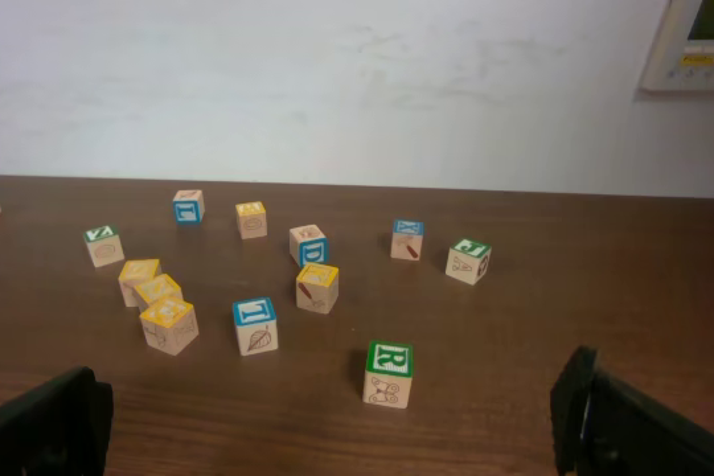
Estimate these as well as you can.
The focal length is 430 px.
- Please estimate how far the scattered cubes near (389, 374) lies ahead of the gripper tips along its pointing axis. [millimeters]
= 145
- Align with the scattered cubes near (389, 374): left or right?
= right
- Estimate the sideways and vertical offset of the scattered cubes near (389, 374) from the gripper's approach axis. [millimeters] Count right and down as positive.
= 51, 126
